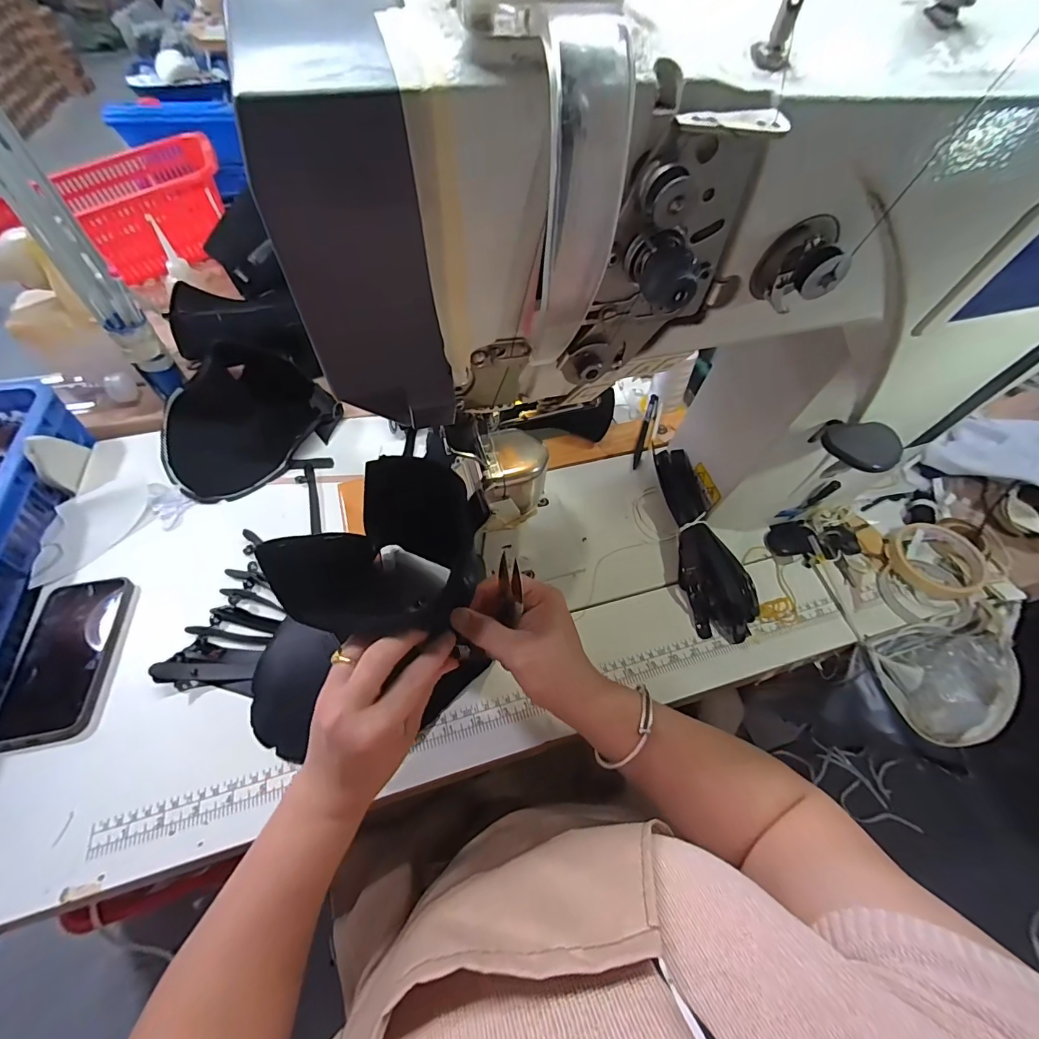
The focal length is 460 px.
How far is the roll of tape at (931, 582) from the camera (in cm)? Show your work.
Opposite edges: (889, 535), (984, 587)
Actual span parallel to the image plane ≈ 12.2 cm
Apparent span = √((984 - 889)² + (587 - 535)²) = 108 px
Depth = focal length · actual span / apparent span = 460 · 12.2 / 108 = 52.0 cm
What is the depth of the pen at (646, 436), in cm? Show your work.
Opposite edges: (656, 394), (635, 470)
Actual span parallel to the image plane ≈ 10.5 cm
Apparent span = √((656 - 635)² + (470 - 394)²) = 79 px
Depth = focal length · actual span / apparent span = 460 · 10.5 / 79 = 61.1 cm
